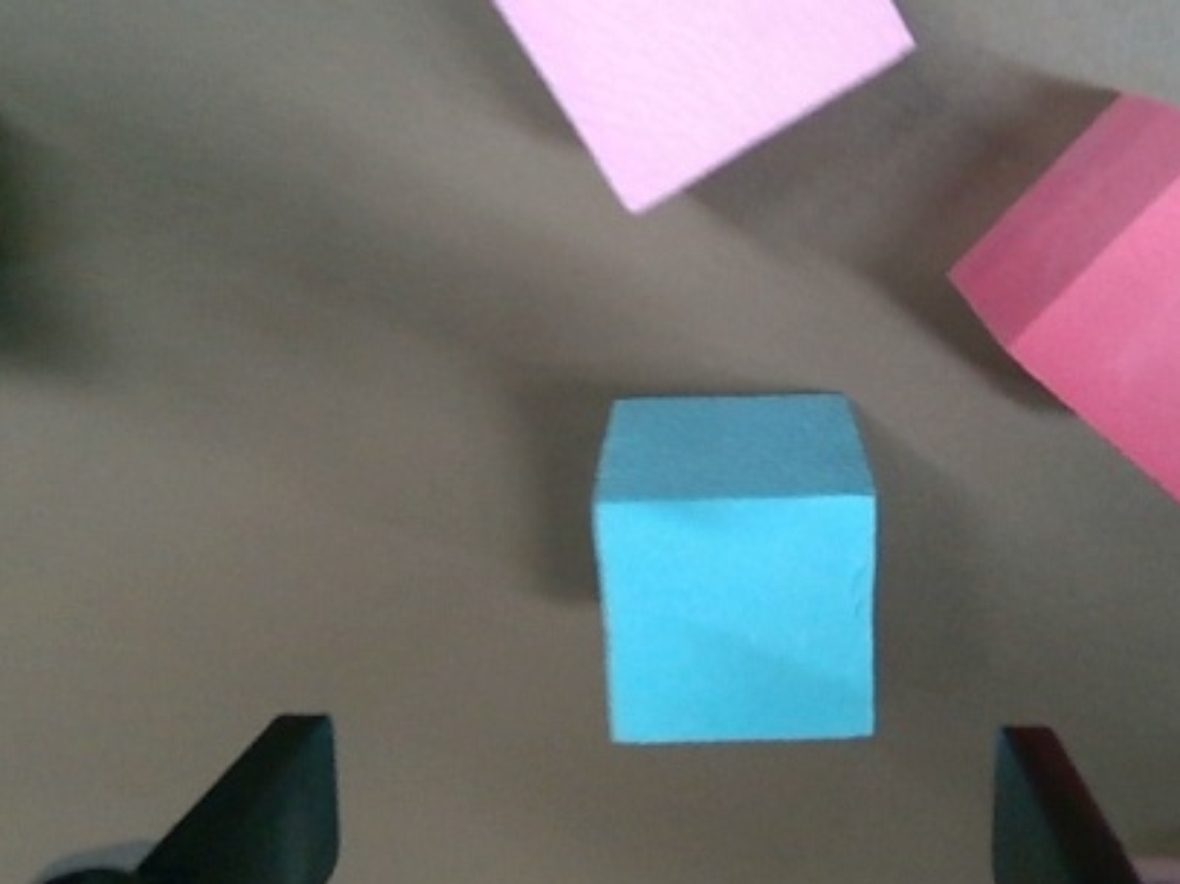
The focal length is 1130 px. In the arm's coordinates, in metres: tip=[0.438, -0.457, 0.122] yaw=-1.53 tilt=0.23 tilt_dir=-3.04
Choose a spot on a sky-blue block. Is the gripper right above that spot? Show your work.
Sky-blue block: at (732, 502)
Where the gripper would land: (681, 548)
Offset right in the picture ≈ 0.010 m
Offset up in the picture ≈ 0.011 m
Picture right, in the arm's axes = (cos(yaw), sin(yaw)) = (cos(-1.53), sin(-1.53)) = (0.041, -0.999)
Picture up, in the arm's axes = (-sin(yaw), cos(yaw)) = (0.999, 0.041)
Move = offset right × picture right + offset up × picture up = 0.010 × (0.041, -0.999) + 0.011 × (0.999, 0.041) = (0.011, -0.010) m
New position = tip + move = (0.438, -0.457) + (0.011, -0.010) = (0.449, -0.467) m
Distance to move = √(0.011² + (-0.010)²) = 0.015 m
Lined up (within 0.02 m)? 0.015 < 0.02, so yes
